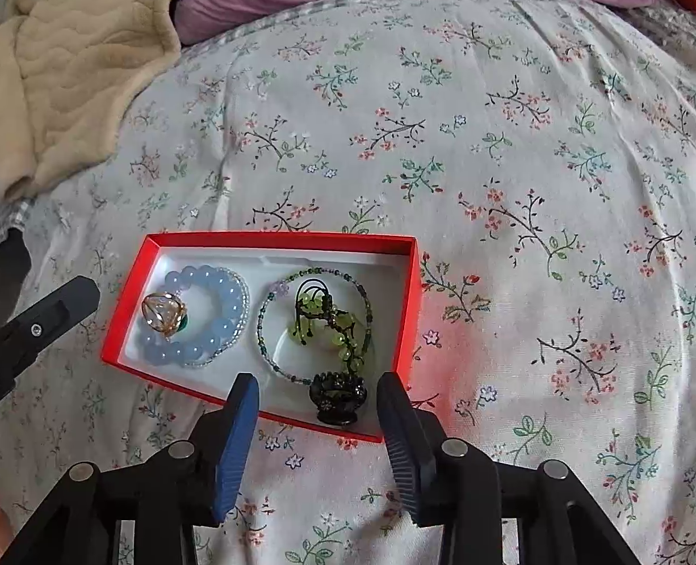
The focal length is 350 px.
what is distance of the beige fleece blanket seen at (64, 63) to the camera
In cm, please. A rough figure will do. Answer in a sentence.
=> The beige fleece blanket seen at (64, 63) appears at a camera distance of 41 cm.
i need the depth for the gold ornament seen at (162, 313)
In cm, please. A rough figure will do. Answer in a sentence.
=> From the lens, the gold ornament seen at (162, 313) is about 19 cm away.
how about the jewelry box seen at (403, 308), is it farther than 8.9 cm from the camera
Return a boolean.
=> true
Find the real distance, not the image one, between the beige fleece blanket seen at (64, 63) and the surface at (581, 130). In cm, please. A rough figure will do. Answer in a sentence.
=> The actual distance between the beige fleece blanket seen at (64, 63) and the surface at (581, 130) is close to 82 cm.
